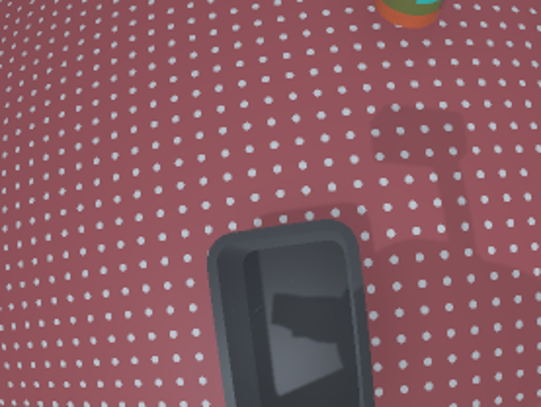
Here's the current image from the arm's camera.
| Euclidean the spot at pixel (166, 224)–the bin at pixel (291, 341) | 10.2 cm |
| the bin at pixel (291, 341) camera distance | 21.8 cm |
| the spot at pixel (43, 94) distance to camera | 27.9 cm |
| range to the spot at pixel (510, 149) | 22.0 cm |
